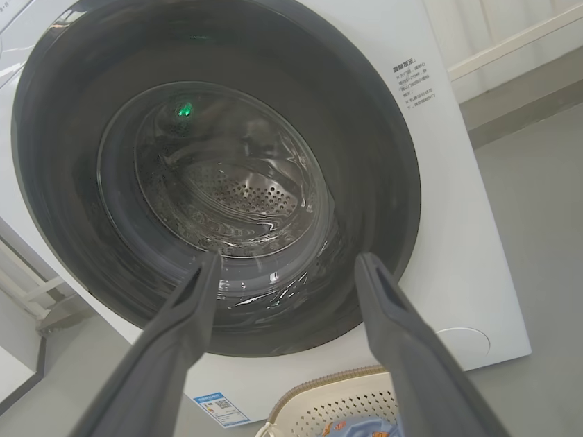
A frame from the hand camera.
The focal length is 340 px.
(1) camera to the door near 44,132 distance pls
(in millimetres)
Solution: ~345mm.
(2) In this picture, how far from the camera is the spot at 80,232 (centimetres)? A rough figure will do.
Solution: ~42cm.
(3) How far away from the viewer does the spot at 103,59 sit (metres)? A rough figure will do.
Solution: ~0.30m.
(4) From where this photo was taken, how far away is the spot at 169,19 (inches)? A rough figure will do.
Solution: ~11in.
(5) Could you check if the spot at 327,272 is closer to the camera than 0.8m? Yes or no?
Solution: Yes.
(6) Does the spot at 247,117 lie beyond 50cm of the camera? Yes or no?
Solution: No.
